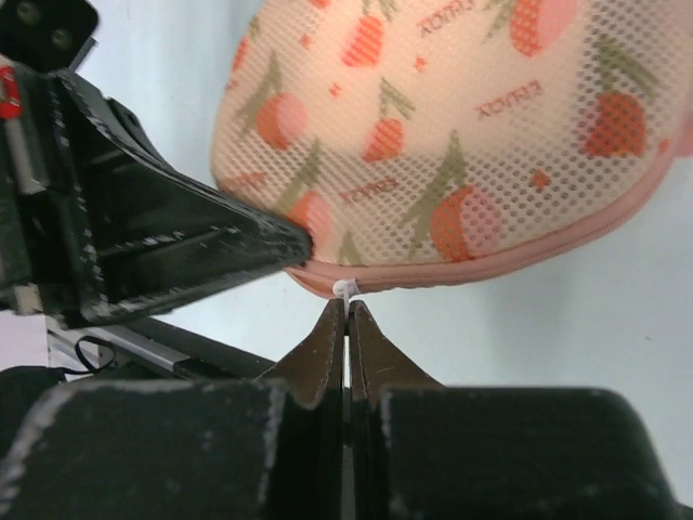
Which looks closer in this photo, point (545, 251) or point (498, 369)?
point (545, 251)

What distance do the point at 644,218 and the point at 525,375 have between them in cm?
9.1

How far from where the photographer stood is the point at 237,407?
1.32 inches

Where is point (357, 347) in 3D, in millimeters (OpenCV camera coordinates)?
(1, 22, 101)

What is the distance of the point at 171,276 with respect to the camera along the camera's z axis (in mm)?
172

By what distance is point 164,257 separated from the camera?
0.571ft

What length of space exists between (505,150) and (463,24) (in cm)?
5.6

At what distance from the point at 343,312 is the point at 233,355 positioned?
0.866 ft

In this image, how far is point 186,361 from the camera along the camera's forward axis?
41.1 centimetres

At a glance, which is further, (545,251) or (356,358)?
(545,251)

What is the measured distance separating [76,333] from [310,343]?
23.41 inches

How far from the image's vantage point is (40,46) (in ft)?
0.622

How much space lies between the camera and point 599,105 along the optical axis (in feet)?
0.402

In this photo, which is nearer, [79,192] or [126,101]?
[79,192]

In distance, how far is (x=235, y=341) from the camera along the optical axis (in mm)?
354

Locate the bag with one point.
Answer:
[455,141]

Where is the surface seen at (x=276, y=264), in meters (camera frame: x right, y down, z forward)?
(-0.031, 0.005, 0.174)

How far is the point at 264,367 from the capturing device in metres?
0.339
